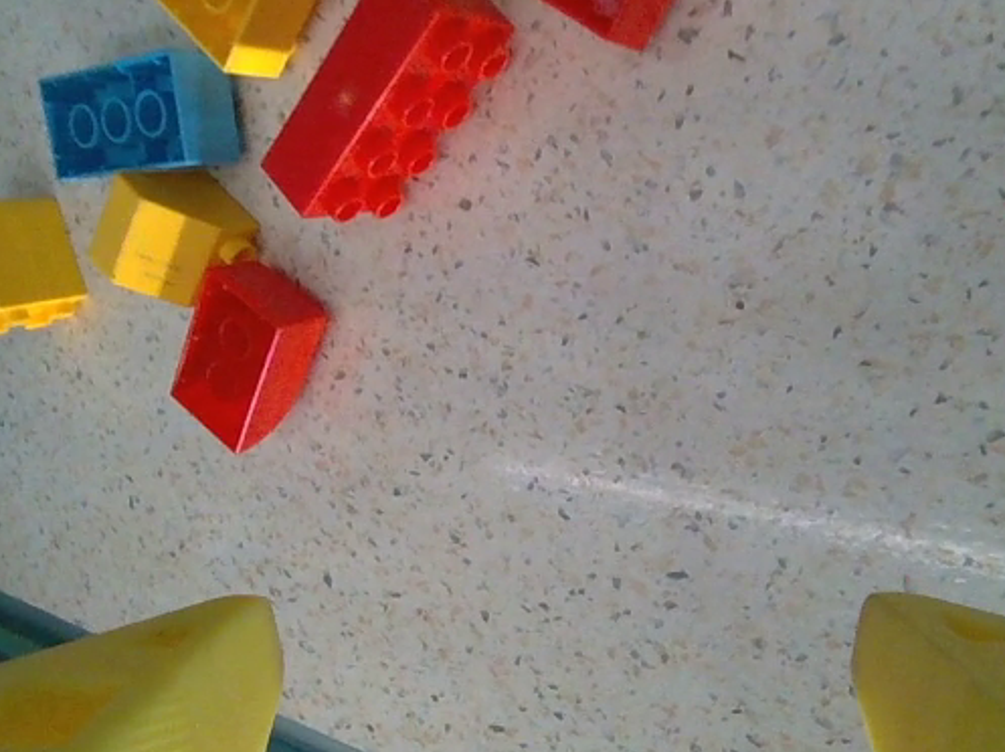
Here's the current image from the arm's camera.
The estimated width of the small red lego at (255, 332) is 3.6 centimeters.
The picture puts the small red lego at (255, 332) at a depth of 22.4 centimeters.
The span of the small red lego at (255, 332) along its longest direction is 5.2 centimeters.
